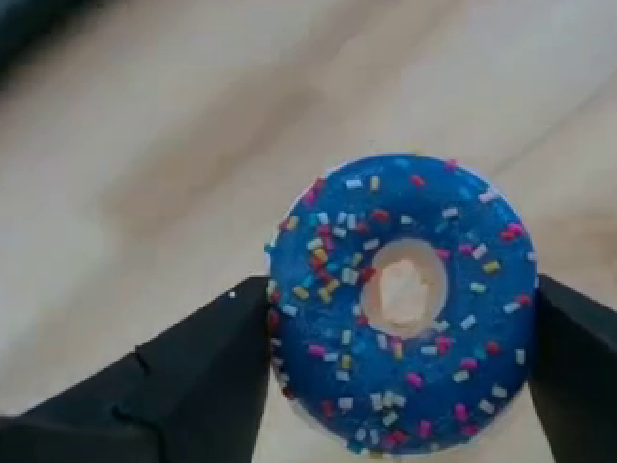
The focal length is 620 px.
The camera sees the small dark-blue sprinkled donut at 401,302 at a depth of 10cm.
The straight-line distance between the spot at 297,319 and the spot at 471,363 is 3cm.
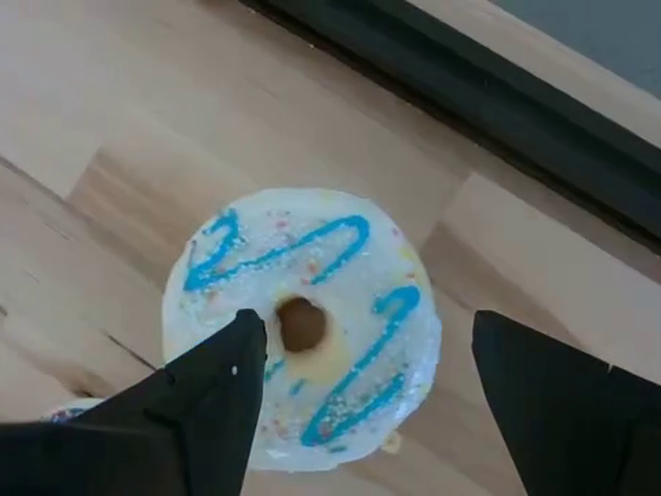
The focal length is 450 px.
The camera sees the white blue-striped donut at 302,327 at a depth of 13cm.
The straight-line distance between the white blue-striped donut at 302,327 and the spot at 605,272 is 10cm.
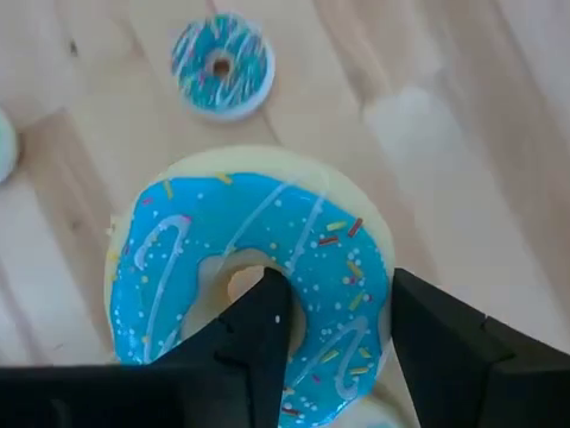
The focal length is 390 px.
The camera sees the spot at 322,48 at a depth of 19cm.
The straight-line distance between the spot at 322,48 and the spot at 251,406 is 17cm.
